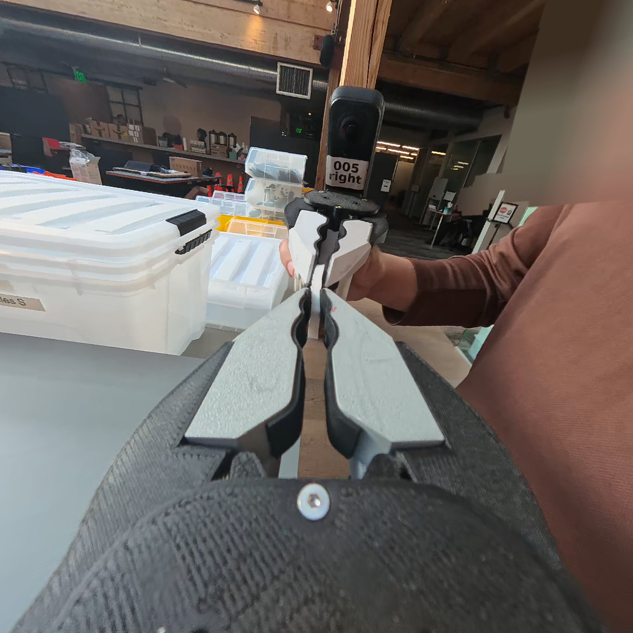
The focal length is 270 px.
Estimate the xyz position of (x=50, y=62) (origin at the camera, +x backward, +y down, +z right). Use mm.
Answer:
(-4928, -4713, -4933)

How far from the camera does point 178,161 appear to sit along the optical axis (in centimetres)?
425.1

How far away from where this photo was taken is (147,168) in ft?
12.157

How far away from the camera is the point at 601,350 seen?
15.7 centimetres

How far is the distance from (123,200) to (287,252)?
54.1cm

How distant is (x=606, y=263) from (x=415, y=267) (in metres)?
0.195

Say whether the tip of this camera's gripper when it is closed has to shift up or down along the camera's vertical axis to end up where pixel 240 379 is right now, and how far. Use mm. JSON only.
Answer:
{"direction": "down", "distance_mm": 34}

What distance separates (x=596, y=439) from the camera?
0.470 feet

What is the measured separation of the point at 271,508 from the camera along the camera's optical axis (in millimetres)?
49

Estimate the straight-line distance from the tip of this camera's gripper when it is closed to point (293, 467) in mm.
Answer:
235

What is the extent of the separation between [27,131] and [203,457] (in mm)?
7708

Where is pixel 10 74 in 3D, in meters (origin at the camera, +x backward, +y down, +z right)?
(-4.876, -4.446, -5.615)

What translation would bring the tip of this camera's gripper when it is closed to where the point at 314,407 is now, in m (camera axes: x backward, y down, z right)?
(-1.412, 0.550, -0.014)

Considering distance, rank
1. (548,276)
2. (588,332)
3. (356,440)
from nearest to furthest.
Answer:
(356,440) < (588,332) < (548,276)

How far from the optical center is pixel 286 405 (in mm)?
72

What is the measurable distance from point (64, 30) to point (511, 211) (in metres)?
8.069

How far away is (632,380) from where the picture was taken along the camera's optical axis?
140 mm

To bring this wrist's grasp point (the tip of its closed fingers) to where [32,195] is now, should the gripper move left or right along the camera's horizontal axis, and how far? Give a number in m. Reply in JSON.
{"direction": "left", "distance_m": 0.541}

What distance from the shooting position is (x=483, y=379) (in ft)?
0.794

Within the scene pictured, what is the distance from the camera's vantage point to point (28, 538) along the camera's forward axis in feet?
0.696

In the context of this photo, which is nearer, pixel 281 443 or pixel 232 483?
pixel 232 483

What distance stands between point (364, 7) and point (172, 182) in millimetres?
2996

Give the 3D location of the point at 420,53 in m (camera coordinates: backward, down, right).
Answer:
(-4.874, -4.820, 1.915)

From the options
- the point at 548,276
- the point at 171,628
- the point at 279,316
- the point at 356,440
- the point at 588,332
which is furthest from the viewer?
the point at 548,276

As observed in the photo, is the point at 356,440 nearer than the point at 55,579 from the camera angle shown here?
No

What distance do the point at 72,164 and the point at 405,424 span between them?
10.650 feet

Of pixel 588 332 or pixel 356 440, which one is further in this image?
pixel 588 332
